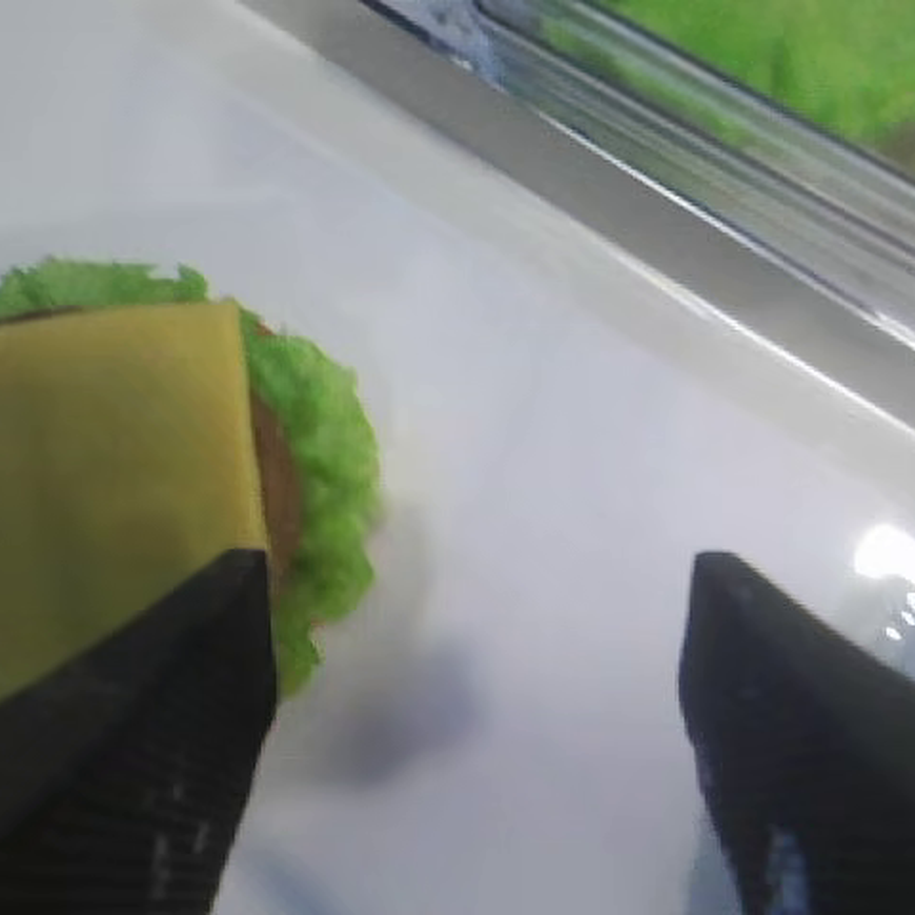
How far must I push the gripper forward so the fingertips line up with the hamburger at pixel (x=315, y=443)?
Approx. 0.087 m.
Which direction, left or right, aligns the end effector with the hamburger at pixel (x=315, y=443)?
Left.
